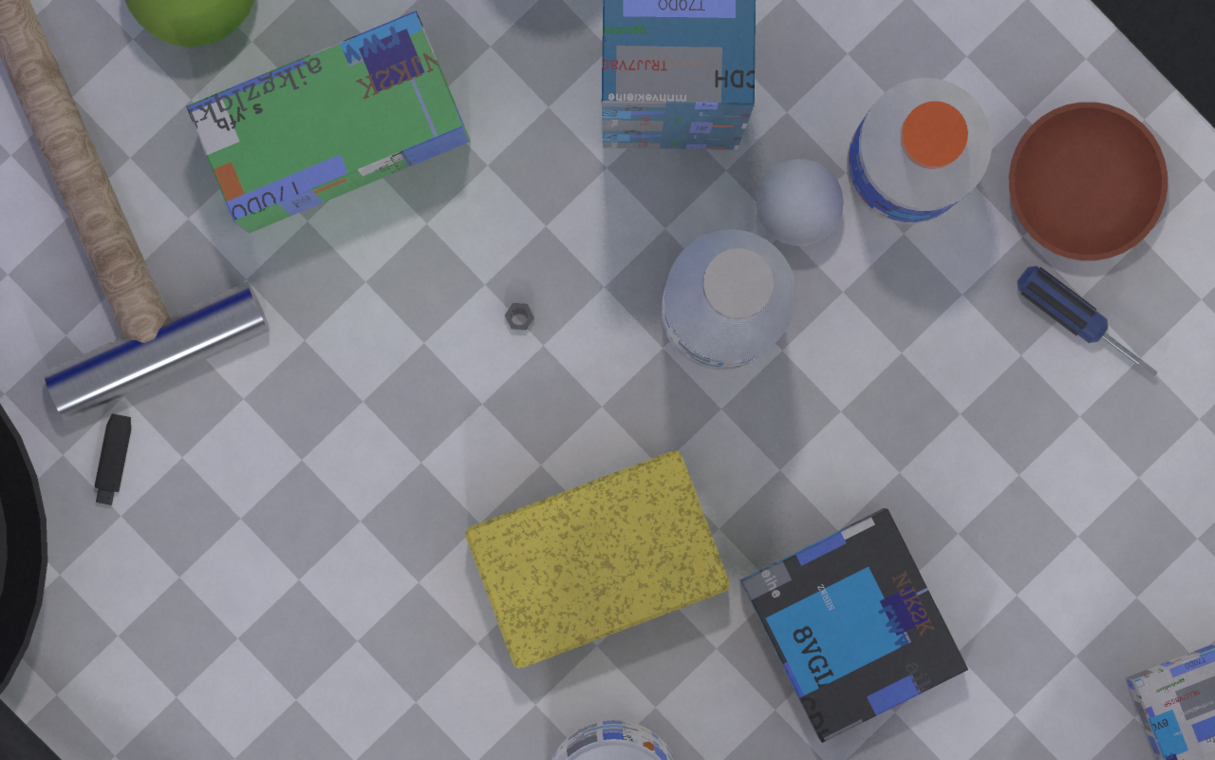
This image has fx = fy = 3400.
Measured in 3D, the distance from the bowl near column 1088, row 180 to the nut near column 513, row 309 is 0.3 metres.
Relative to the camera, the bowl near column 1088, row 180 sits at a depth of 1.7 metres.
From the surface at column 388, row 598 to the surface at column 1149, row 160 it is 0.4 metres.
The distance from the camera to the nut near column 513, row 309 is 1.7 metres.
